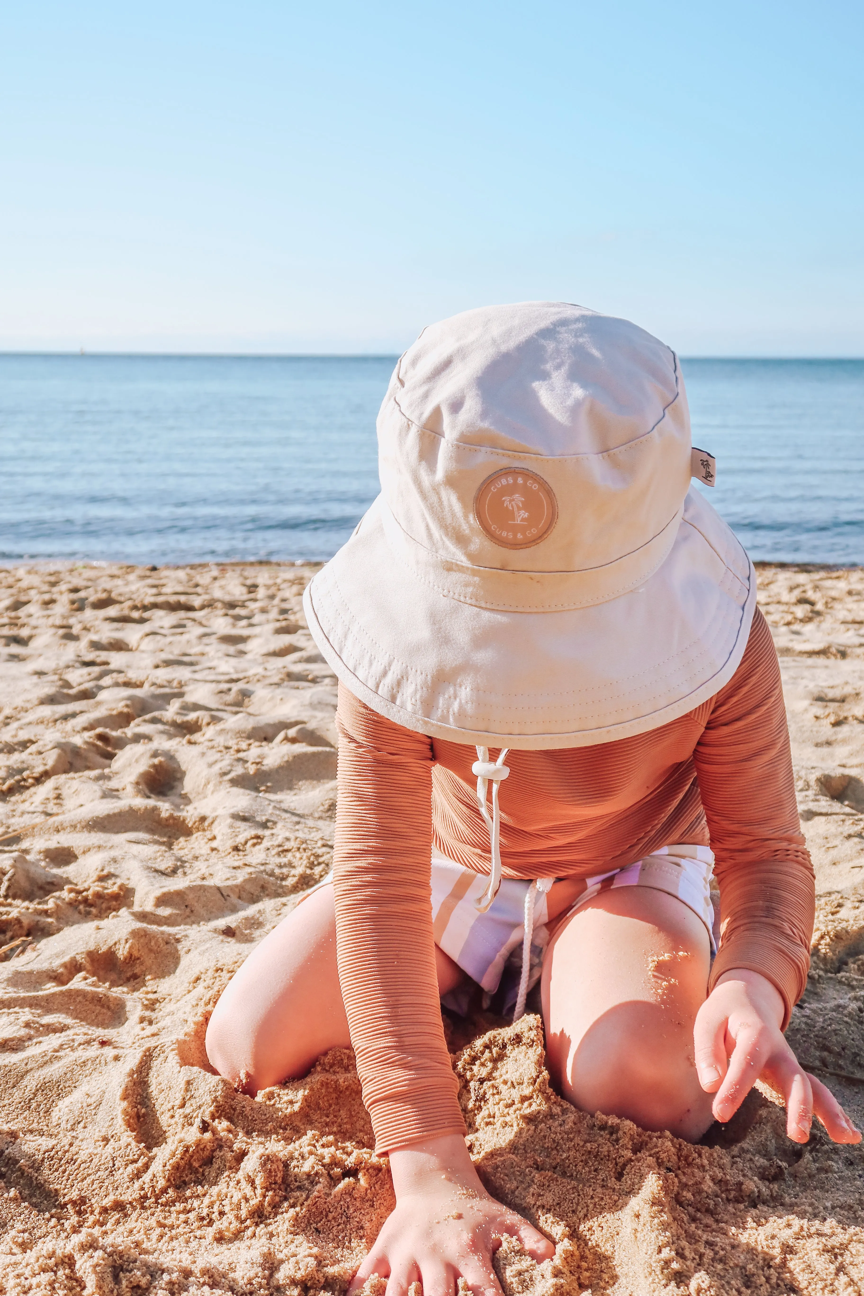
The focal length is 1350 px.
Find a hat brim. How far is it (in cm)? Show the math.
Position in the image: (537, 650)
Opposite edges: (323, 650), (746, 638)
Span in pixels = √((746 − 323)² + (650 − 638)²) = 423 px
Actual span ≈ 25.0 cm
Distance from the camera = focal length × actual span ÷ span in pixels = 1350 × 25.0 ÷ 423 = 79.8 cm
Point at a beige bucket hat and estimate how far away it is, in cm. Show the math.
Position in the image: (534, 539)
Opposite edges: (518, 745), (557, 302)
Span in pixels = √((557 − 518)² + (745 − 302)²) = 445 px
Actual span ≈ 26.0 cm
Distance from the camera = focal length × actual span ÷ span in pixels = 1350 × 26.0 ÷ 445 = 78.9 cm
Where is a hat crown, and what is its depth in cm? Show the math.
Position in the image: (537, 429)
Opposite edges: (378, 439), (689, 434)
Span in pixels = √((689 − 378)² + (439 − 434)²) = 311 px
Actual span ≈ 18.0 cm
Distance from the camera = focal length × actual span ÷ span in pixels = 1350 × 18.0 ÷ 311 = 78.1 cm
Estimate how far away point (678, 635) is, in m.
0.80
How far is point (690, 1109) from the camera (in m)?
0.91
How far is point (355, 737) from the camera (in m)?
0.90
